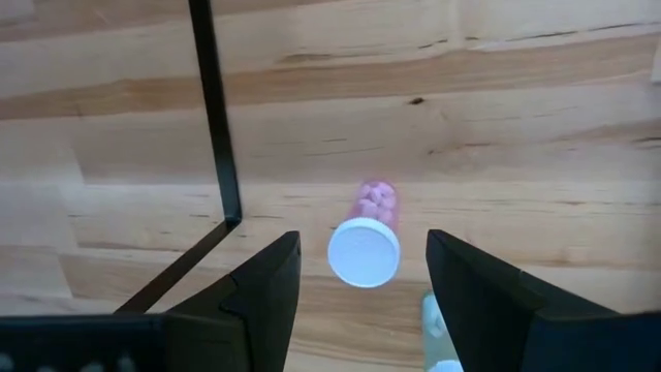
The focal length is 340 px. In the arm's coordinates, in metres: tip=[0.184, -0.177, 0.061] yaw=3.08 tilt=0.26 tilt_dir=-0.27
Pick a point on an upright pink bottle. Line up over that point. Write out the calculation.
Upright pink bottle: pixel (364, 245)
Going straight down, the gripper lands at: (375, 229)
Gap right in the picture ≈ -0.004 m
Gap up in the picture ≈ -0.007 m
Picture right, in the arm's axes = (cos(yaw), sin(yaw)) = (cos(3.08), sin(3.08)) = (-0.998, 0.062)
Picture up, in the arm's axes = (-sin(yaw), cos(yaw)) = (-0.062, -0.998)
Move = gap right * picture right + gap up * picture up = -0.004 * (-0.998, 0.062) + (-0.007) * (-0.062, -0.998) = (0.004, 0.007) m
Goal = tip + move = (0.184, -0.177) + (0.004, 0.007) = (0.188, -0.170) m
Distance to move = sqrt(0.004^2 + 0.007^2) = 0.008 m
Lined up already (within 0.02 m)? 0.008 < 0.02, so yes
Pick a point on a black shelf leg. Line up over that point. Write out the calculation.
Black shelf leg: pixel (216, 134)
Going straight down, the gripper lands at: (375, 229)
Gap right in the picture ≈ -0.098 m
Gap up in the picture ≈ 0.021 m
Picture right, in the arm's axes = (cos(yaw), sin(yaw)) = (cos(3.08), sin(3.08)) = (-0.998, 0.062)
Picture up, in the arm's axes = (-sin(yaw), cos(yaw)) = (-0.062, -0.998)
Move = gap right * picture right + gap up * picture up = -0.098 * (-0.998, 0.062) + 0.021 * (-0.062, -0.998) = (0.097, -0.027) m
Goal = tip + move = (0.184, -0.177) + (0.097, -0.027) = (0.281, -0.204) m
Distance to move = sqrt(0.097^2 + (-0.027)^2) = 0.101 m
Lined up already (within 0.02 m)? 0.101 >= 0.02, so no
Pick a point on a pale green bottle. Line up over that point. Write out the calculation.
Pale green bottle: pixel (437, 330)
Going straight down, the gripper lands at: (375, 229)
Gap right in the picture ≈ 0.029 m
Gap up in the picture ≈ -0.071 m
Picture right, in the arm's axes = (cos(yaw), sin(yaw)) = (cos(3.08), sin(3.08)) = (-0.998, 0.062)
Picture up, in the arm's axes = (-sin(yaw), cos(yaw)) = (-0.062, -0.998)
Move = gap right * picture right + gap up * picture up = 0.029 * (-0.998, 0.062) + (-0.071) * (-0.062, -0.998) = (-0.025, 0.073) m
Goal = tip + move = (0.184, -0.177) + (-0.025, 0.073) = (0.159, -0.104) m
Distance to move = sqrt((-0.025)^2 + 0.073^2) = 0.077 m
Lined up already (within 0.02 m)? 0.077 >= 0.02, so no
